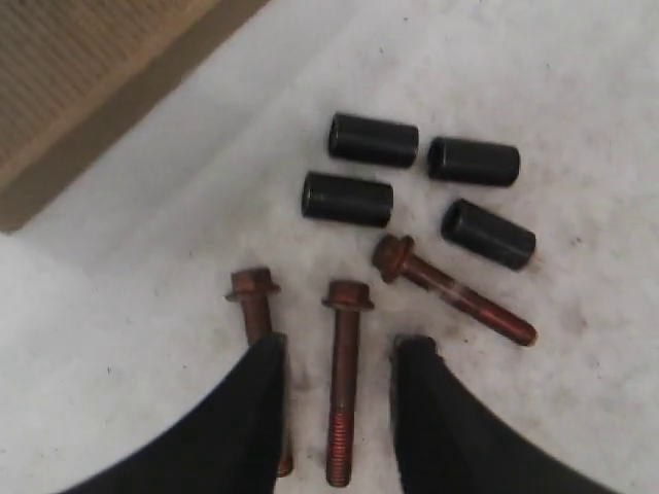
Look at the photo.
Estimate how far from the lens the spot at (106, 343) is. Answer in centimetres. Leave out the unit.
18.4
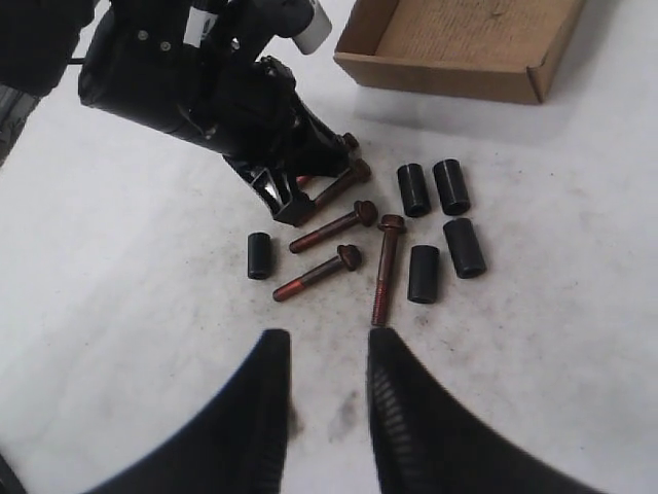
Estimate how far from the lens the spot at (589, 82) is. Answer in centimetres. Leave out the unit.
31.7
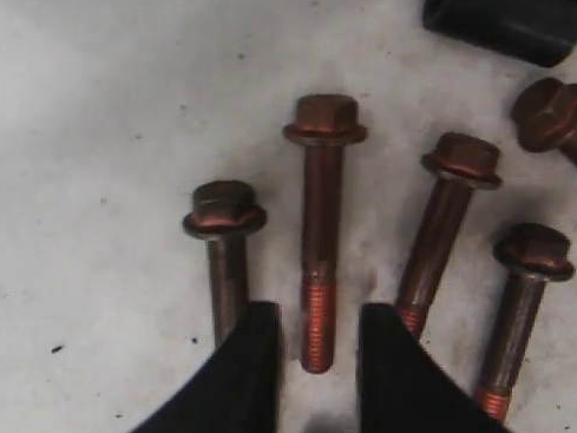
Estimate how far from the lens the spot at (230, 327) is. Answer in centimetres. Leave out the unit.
15.3
